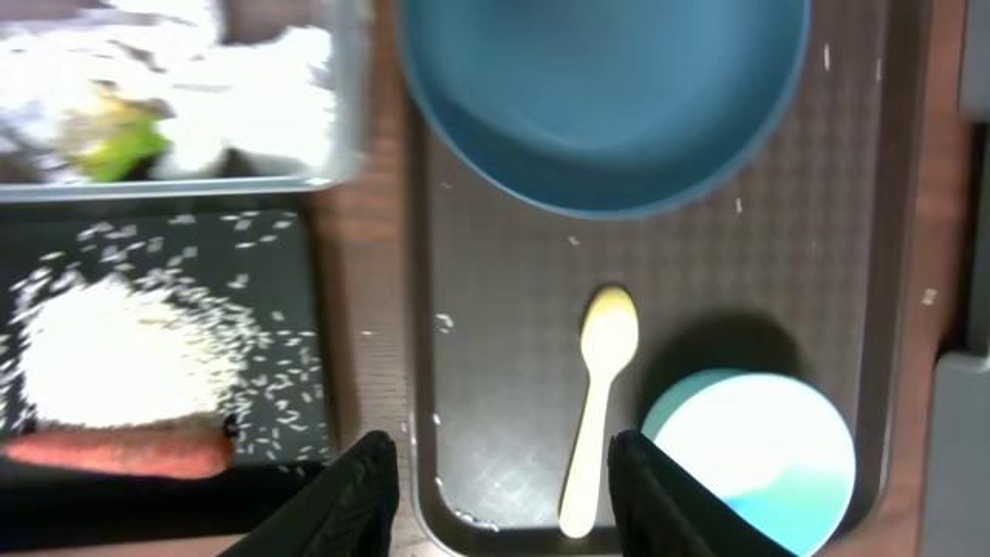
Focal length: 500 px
remaining stroke from the fingertips to the black tray near (x=761, y=273):
209 mm
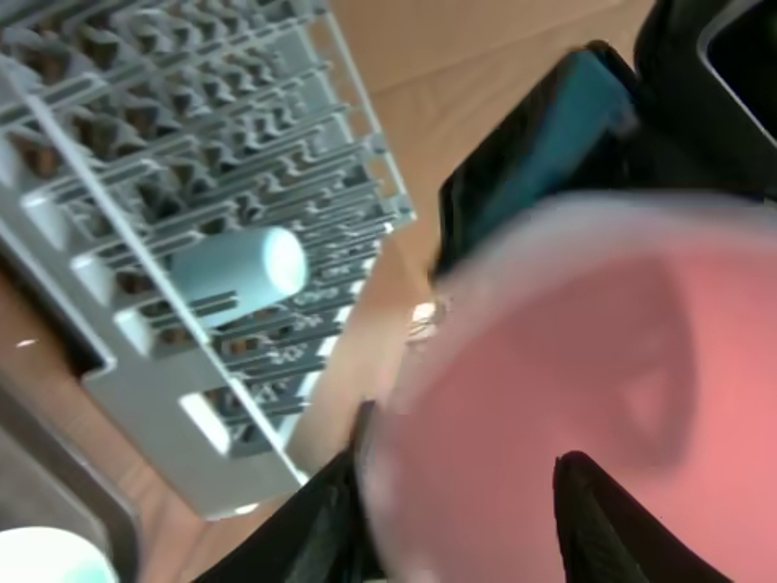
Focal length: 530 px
remaining stroke from the fingertips to the brown tray near (x=16, y=480):
146 mm
